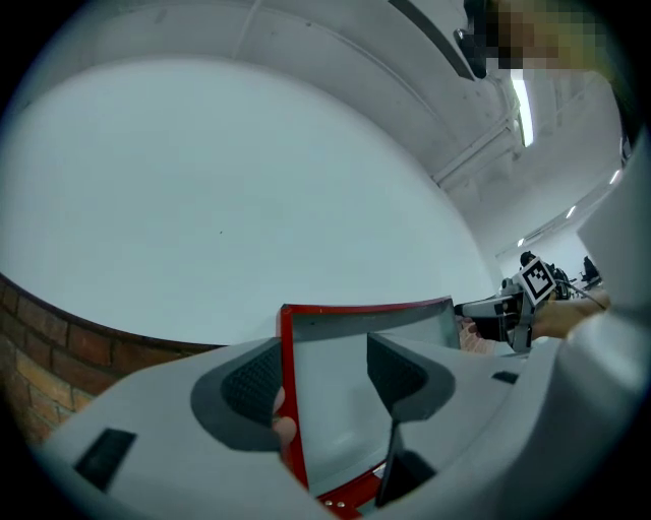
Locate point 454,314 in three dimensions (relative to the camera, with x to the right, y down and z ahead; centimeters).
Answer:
(28.5, 12.1, 27.2)

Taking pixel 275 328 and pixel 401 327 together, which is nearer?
pixel 275 328

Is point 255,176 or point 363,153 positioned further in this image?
point 363,153

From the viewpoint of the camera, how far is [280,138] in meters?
0.265

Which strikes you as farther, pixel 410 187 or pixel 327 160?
pixel 410 187

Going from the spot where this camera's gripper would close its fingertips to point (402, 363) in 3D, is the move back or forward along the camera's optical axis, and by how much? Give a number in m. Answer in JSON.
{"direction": "back", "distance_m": 0.037}

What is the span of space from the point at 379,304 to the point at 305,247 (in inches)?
5.27

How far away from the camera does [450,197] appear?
6.189 feet

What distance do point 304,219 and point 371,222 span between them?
15.0 cm

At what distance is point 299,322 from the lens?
0.463 ft

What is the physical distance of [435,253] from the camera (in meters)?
0.440

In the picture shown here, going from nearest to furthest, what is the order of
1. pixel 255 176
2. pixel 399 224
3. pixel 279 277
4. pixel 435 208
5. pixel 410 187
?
pixel 279 277 < pixel 255 176 < pixel 399 224 < pixel 410 187 < pixel 435 208

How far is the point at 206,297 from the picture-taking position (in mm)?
113

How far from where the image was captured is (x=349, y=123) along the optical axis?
24.72 inches

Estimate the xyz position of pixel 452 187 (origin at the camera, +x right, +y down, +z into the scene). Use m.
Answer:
(1.960, -1.135, 1.849)

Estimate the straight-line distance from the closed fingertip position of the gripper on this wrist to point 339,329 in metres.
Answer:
0.054

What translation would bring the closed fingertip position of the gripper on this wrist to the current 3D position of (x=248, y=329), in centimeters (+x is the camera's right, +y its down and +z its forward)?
(-7.6, 0.8, 1.1)

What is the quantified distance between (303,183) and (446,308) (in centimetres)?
38.8

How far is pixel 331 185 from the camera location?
27.6 centimetres

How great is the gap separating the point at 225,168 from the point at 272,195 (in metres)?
0.080

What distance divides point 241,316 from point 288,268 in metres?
0.068

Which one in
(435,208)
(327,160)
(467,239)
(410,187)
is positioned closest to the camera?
(327,160)

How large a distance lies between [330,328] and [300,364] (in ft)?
0.154

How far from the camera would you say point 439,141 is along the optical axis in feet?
4.132

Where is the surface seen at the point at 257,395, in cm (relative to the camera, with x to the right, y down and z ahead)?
(-4.1, 8.2, 7.0)

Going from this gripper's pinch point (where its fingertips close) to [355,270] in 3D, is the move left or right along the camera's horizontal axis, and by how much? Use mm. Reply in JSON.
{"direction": "right", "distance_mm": 35}

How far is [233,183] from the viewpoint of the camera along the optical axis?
17.1 centimetres
